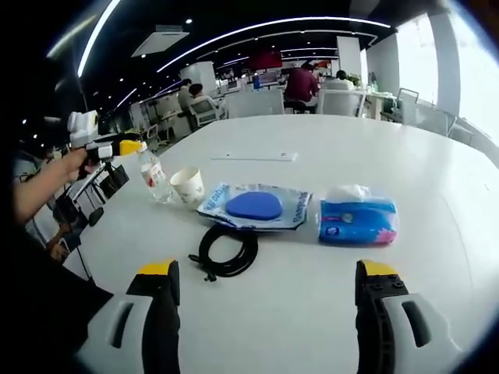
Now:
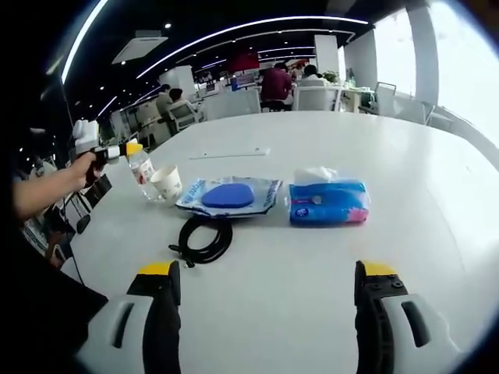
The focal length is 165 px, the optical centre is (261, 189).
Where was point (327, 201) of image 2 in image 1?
[358, 220]
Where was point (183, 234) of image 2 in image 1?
[204, 244]
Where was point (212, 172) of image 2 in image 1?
[236, 177]
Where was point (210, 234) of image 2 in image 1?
[233, 246]
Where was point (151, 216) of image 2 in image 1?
[169, 219]
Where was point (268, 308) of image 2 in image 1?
[290, 328]
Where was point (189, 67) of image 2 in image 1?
[211, 63]
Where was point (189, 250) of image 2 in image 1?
[210, 262]
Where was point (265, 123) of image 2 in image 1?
[290, 126]
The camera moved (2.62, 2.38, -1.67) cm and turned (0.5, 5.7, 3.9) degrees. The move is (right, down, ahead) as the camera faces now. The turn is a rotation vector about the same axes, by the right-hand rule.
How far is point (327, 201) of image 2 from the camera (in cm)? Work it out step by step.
In image 1: (358, 220)
Lens distortion: too large to triangulate
Depth by eye ≈ 26.4 cm
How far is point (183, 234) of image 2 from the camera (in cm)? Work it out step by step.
In image 1: (204, 244)
Lens distortion: too large to triangulate
Depth by eye ≈ 28.7 cm
